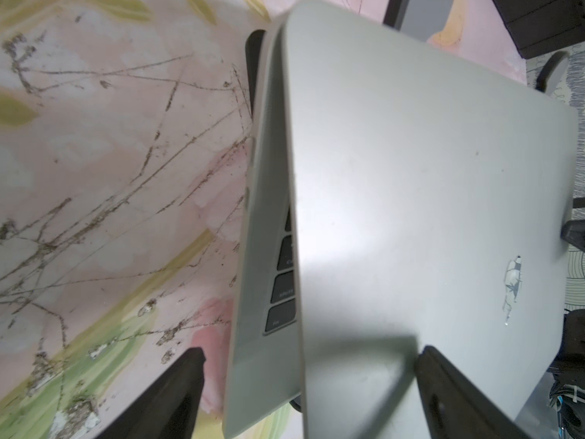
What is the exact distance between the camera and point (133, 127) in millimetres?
150

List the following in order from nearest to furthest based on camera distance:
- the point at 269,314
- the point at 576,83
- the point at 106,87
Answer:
the point at 269,314 → the point at 106,87 → the point at 576,83

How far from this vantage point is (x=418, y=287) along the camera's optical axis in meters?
0.09

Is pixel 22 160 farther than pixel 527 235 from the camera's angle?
No

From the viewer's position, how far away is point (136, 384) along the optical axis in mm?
153

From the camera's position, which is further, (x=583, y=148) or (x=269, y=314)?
(x=583, y=148)

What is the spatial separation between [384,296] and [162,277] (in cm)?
13.0

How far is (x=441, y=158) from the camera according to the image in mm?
94

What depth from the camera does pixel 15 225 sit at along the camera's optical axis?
0.419 ft

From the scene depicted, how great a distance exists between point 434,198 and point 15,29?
0.20 meters

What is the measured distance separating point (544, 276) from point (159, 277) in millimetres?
281

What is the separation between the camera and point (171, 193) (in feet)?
0.53

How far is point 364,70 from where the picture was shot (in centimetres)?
6.9

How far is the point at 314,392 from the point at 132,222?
0.13m

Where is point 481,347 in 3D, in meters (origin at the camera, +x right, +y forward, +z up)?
(0.100, 0.131, -0.063)

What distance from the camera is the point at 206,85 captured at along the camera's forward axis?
16.9 centimetres

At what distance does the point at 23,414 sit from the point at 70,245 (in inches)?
2.88

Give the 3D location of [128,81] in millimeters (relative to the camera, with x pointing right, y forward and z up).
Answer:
(-89, 147, 71)

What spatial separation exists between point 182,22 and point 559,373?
536 millimetres

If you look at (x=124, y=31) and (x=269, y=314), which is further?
(x=124, y=31)

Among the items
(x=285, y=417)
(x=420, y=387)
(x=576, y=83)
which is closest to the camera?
(x=420, y=387)

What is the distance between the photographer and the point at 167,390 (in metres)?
0.08

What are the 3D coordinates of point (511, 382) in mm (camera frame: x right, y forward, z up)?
(151, 169, -105)
